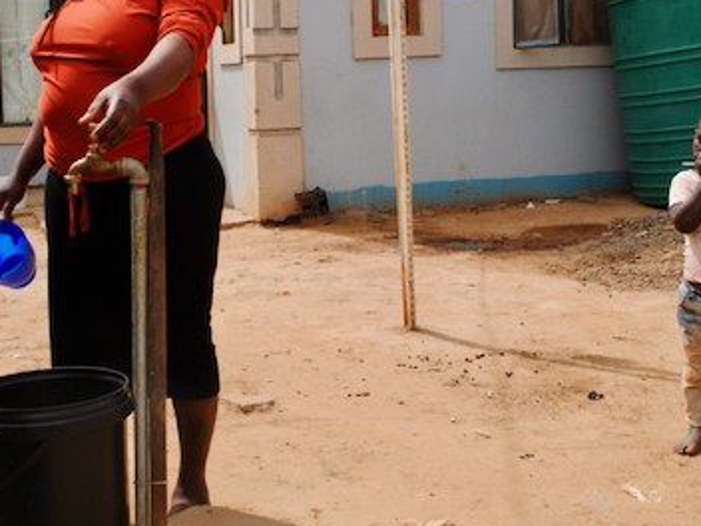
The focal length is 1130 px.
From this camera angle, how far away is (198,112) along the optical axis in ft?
8.63

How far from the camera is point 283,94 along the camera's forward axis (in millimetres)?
9579

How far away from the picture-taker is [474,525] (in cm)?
328

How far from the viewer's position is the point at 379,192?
10069 millimetres

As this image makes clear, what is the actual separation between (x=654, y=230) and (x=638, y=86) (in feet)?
6.60

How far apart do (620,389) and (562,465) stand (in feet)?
3.26

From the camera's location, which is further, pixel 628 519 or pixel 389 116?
pixel 389 116

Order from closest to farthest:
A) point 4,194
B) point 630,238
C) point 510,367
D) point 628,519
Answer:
1. point 4,194
2. point 628,519
3. point 510,367
4. point 630,238

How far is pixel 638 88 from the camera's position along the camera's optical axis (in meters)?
9.80

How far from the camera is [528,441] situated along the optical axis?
159 inches

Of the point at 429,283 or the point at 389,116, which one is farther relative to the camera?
the point at 389,116

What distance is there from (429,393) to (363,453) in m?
0.81

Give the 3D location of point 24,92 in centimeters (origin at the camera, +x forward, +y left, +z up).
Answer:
(1212, 359, 188)

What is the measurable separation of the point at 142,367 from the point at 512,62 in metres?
8.61

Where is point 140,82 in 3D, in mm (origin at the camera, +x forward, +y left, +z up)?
(2103, 398, 342)

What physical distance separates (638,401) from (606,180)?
664cm

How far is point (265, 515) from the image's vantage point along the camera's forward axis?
131 inches

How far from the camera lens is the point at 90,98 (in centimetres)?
249

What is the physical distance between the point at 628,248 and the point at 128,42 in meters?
5.95

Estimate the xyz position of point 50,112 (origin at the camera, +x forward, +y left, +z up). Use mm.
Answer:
(2567, 697, 350)

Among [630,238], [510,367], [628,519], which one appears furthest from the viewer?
[630,238]

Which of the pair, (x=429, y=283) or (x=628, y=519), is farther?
(x=429, y=283)

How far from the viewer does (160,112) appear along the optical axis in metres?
2.51
